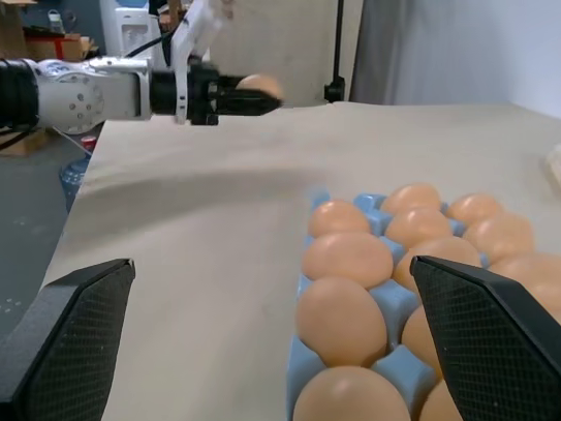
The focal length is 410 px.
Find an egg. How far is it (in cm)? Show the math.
Position in the image: (258, 85)
Endpoints: (243, 79), (282, 89)
Size in the image = √((282 − 243)² + (89 − 79)²) = 40 px
Actual size ≈ 4.1 cm
Distance = focal length × actual size / size in the image = 410 × 4.1 / 40 = 42.0 cm
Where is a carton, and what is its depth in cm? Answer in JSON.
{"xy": [397, 366], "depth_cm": 17.1}
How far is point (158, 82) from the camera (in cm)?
39.0
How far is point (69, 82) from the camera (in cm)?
35.9
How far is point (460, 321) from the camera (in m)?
0.082
